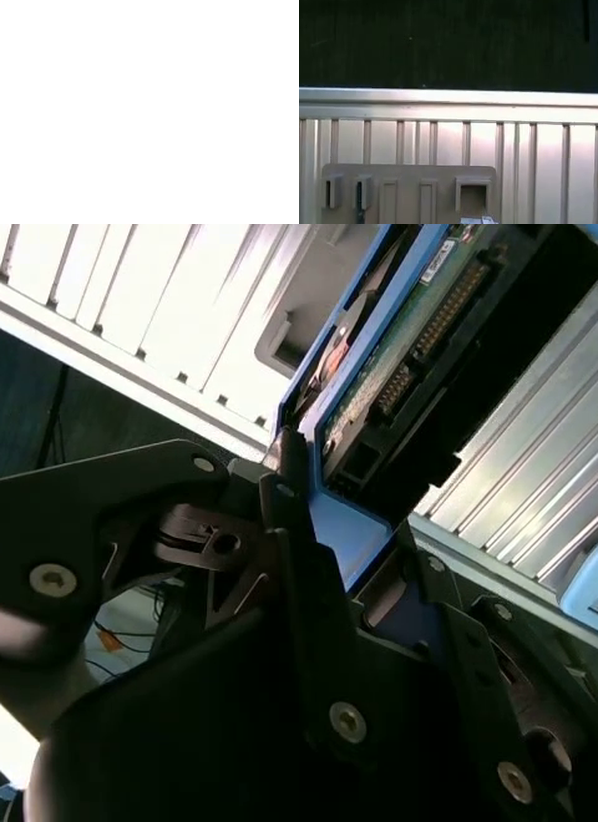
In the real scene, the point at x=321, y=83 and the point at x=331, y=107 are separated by 88.4 centimeters, point to point.
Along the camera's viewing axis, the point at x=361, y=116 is 46.6 centimeters out.
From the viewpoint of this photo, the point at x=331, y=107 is 46.9 centimeters away.
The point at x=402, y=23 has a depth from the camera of 131.0 centimeters.
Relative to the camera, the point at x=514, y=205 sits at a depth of 45.1 centimeters.
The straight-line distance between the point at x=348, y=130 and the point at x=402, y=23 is 90.1 centimeters.
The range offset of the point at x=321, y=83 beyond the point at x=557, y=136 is 84.7 centimeters.
